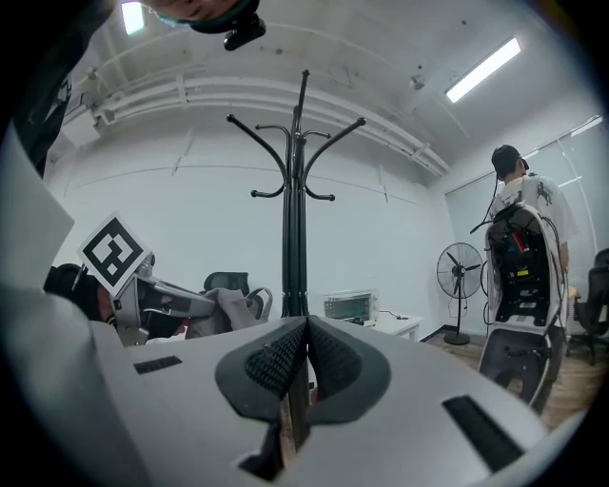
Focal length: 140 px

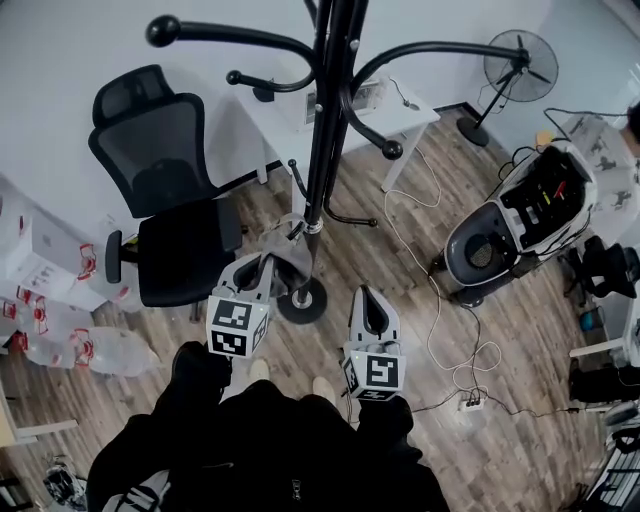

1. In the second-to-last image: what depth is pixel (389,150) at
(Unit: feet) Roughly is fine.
8 feet.
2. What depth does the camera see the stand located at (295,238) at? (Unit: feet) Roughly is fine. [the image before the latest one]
1 foot.
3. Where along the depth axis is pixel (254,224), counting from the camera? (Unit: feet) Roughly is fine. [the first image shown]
4 feet.
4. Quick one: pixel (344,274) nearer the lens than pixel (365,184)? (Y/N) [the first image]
Y.
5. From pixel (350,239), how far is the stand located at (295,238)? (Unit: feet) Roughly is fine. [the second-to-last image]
4 feet.
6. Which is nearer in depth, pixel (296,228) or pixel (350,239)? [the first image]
Pixel (296,228).
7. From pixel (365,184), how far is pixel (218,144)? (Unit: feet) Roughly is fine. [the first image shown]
6 feet.
